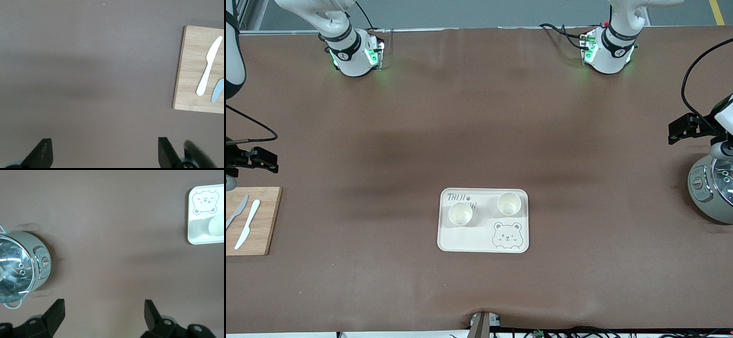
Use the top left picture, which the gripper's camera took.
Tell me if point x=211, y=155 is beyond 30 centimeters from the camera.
yes
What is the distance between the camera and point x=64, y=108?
about 0.525 meters
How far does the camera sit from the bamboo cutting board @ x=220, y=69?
about 0.496 meters
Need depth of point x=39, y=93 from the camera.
about 0.516 meters
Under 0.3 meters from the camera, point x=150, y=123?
no
